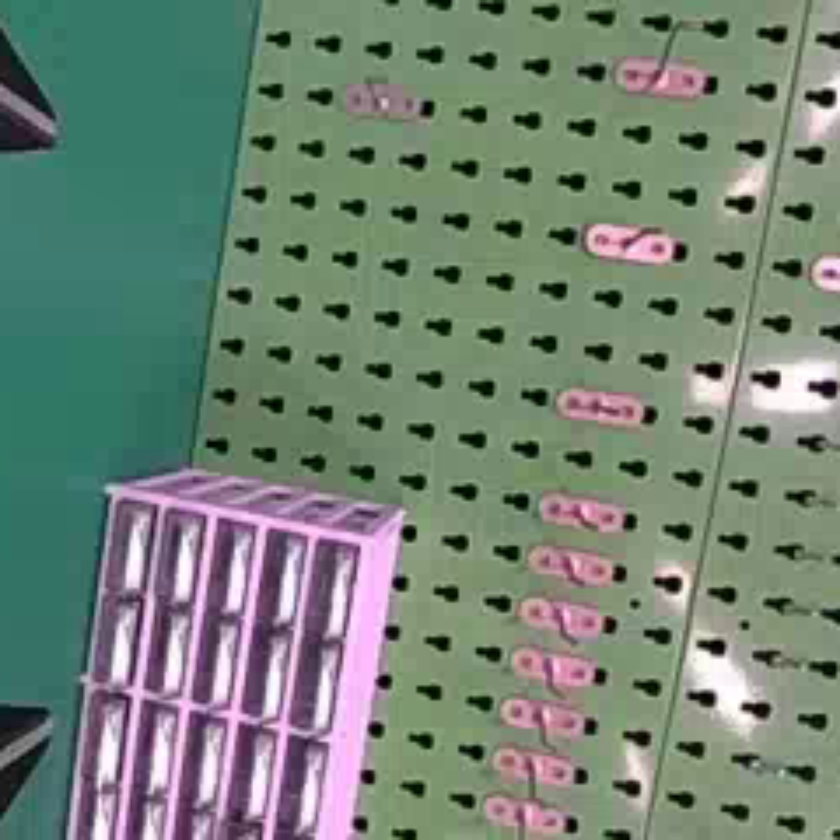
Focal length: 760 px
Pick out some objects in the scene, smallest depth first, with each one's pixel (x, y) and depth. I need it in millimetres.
- pink storage rack: [239, 635], 594 mm
- pink pegboard hook: [638, 75], 675 mm
- pink pegboard hook: [652, 246], 678 mm
- pink pegboard hook: [575, 404], 699 mm
- pink pegboard hook: [579, 512], 703 mm
- pink pegboard hook: [582, 568], 705 mm
- pink pegboard hook: [568, 621], 709 mm
- pink pegboard hook: [376, 99], 711 mm
- pink pegboard hook: [565, 673], 712 mm
- pink pegboard hook: [551, 722], 717 mm
- pink pegboard hook: [512, 761], 724 mm

